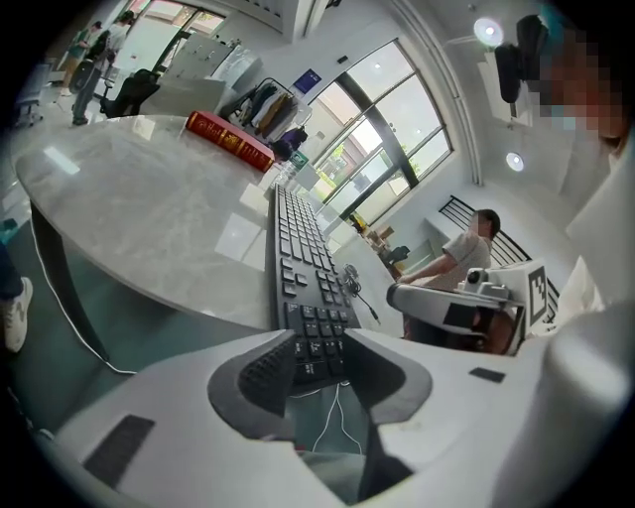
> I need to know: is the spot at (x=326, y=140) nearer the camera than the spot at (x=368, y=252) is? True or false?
false
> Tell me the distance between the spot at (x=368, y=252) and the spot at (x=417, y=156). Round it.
About 453cm, straight-line.
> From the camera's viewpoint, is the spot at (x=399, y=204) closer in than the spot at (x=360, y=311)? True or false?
false
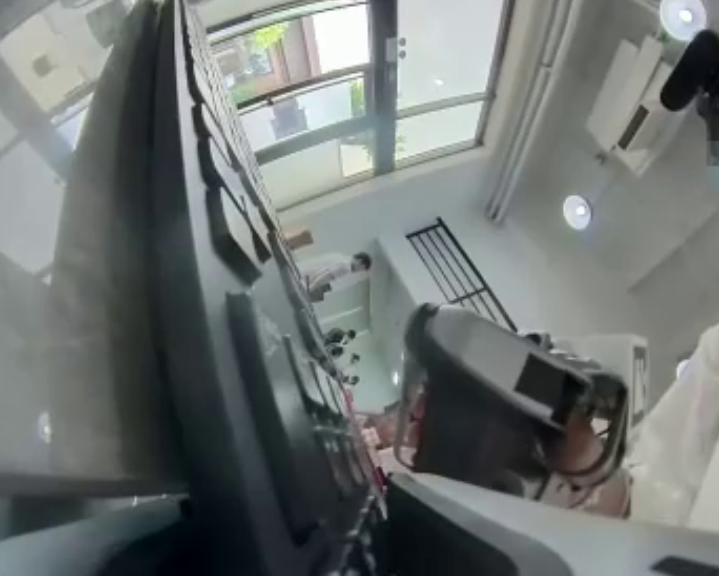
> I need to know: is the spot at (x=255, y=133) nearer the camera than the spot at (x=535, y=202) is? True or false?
true
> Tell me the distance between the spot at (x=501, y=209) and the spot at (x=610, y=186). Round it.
About 197cm, straight-line.
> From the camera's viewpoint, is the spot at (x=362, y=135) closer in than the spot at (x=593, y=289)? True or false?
true
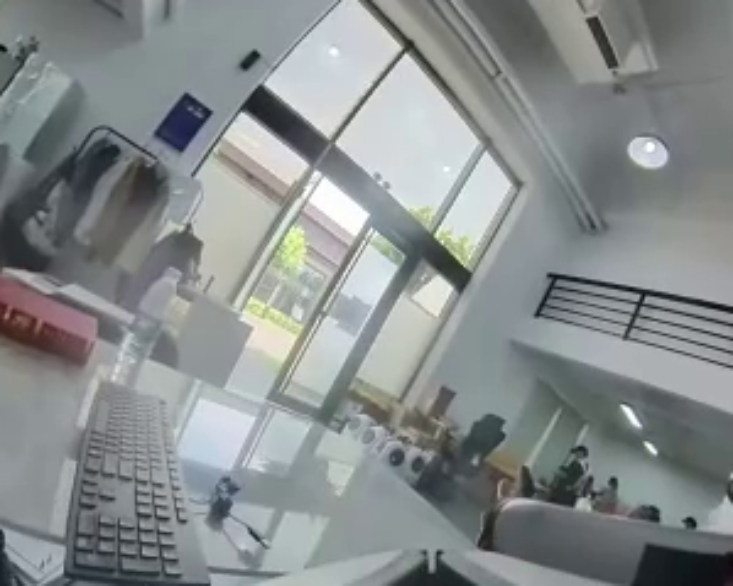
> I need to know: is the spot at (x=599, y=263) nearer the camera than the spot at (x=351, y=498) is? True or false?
false
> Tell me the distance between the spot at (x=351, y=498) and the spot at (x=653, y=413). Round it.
About 552cm, straight-line.
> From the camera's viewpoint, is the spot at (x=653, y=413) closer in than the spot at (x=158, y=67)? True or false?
false
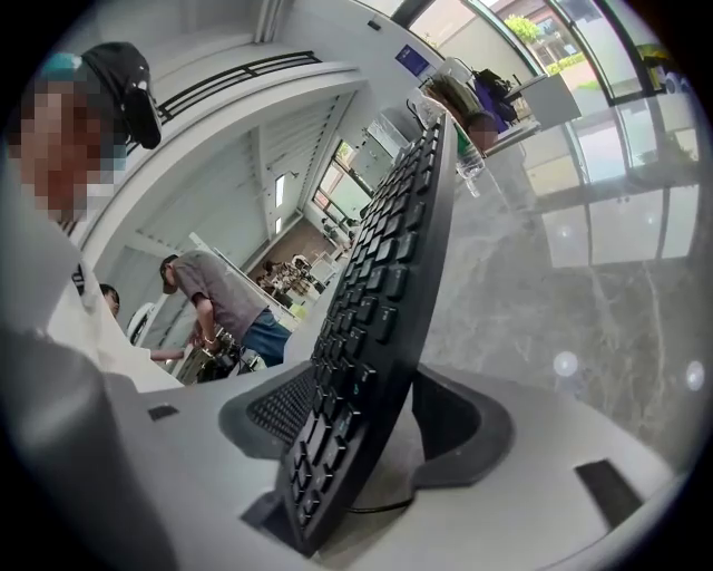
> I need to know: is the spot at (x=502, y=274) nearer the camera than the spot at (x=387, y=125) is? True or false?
true
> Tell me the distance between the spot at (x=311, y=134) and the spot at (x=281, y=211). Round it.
About 240cm, straight-line.
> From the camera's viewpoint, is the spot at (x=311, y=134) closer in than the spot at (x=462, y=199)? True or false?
false
